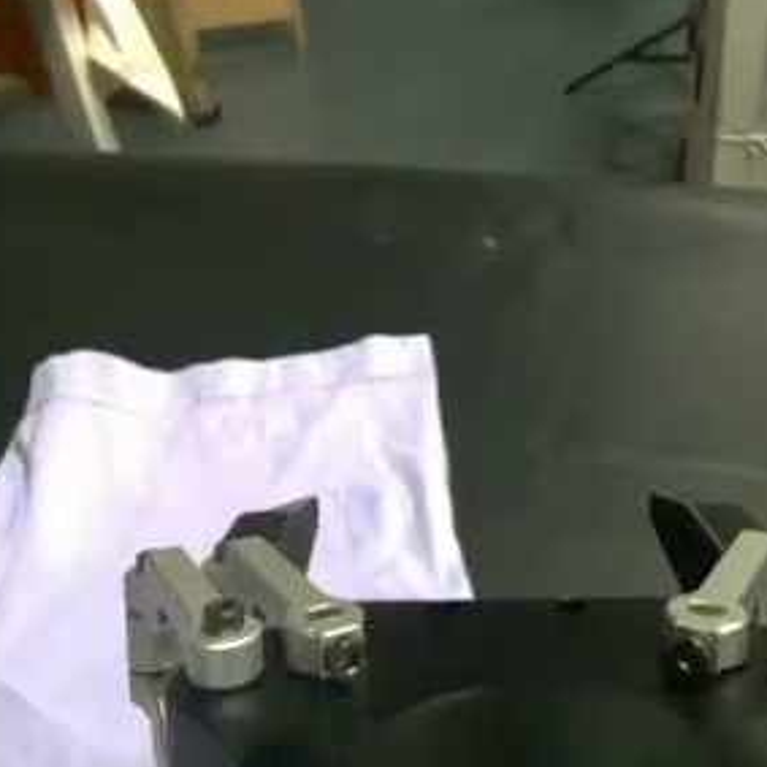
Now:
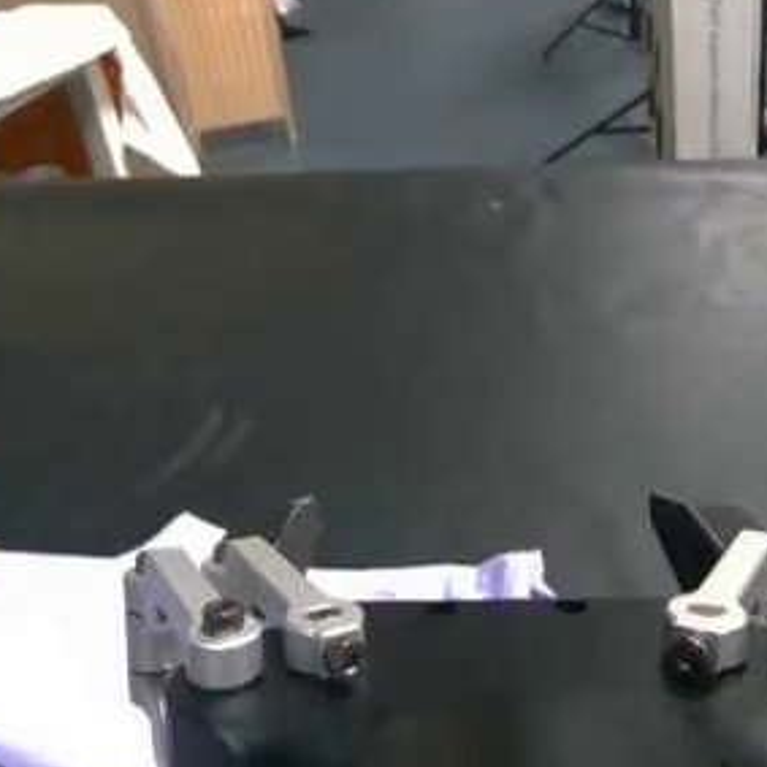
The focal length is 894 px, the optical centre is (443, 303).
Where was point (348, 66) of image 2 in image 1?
out of view
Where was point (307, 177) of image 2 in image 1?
[245, 171]
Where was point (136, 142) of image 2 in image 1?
[102, 55]
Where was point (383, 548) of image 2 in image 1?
out of view
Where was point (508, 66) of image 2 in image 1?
out of view
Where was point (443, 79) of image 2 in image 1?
out of view
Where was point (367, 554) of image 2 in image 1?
out of view
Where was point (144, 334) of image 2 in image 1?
out of view
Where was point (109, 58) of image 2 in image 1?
out of view
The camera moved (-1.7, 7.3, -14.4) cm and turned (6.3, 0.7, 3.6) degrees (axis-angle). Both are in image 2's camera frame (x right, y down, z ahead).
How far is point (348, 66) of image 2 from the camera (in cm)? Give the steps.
Match in image 1: out of view, so can't triangulate
Estimated depth ≈ 351.0 cm
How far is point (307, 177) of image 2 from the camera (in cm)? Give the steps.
Match in image 1: (245, 171)
Lens distortion: small
Corrected for the turn = (245, 171) rotated by (-6.3, -0.7, -3.6) degrees = (231, 283)
Shift in y = 283 − 177 = 106 px
Pixels from centre = 283 − 303 = -20 px
Depth = (focal length × move down − pixels from centre × move ahead) ÷ shift = (894 × 7.3 − (-20) × (-14.4)) ÷ 106 = (6526.2 − 288) ÷ 106 = 6238.2 ÷ 106 = 58.9 cm
